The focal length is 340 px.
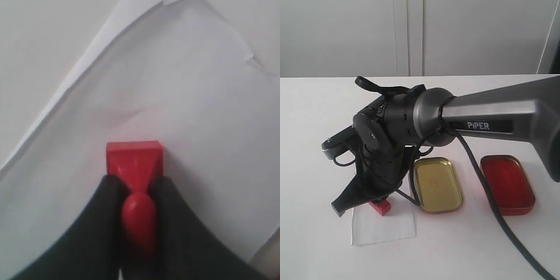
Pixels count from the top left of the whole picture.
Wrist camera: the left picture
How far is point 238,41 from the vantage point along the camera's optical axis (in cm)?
13.4

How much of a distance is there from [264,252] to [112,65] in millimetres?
98

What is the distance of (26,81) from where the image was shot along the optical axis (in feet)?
0.43

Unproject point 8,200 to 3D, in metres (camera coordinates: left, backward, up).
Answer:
(0.052, -0.138, -0.024)

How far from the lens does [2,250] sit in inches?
5.53

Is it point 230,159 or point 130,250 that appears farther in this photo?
point 230,159

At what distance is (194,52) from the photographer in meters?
0.13

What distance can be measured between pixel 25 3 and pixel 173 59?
0.06 meters

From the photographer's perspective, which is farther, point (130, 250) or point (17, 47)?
point (17, 47)

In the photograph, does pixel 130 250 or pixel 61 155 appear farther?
pixel 61 155

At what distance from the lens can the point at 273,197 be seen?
0.468 ft

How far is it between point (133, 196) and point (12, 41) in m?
0.08

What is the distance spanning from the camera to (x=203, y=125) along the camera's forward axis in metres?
0.14

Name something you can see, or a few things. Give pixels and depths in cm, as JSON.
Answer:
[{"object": "white paper", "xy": [193, 114], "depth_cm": 13.6}, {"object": "red stamp", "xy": [135, 164], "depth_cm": 11.5}]

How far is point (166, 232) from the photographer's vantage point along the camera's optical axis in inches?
3.52

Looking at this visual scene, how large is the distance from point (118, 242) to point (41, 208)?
63 millimetres

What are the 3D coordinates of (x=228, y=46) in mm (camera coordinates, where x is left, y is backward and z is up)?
(-34, -134, 36)

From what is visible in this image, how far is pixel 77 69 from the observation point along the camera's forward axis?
0.432 feet
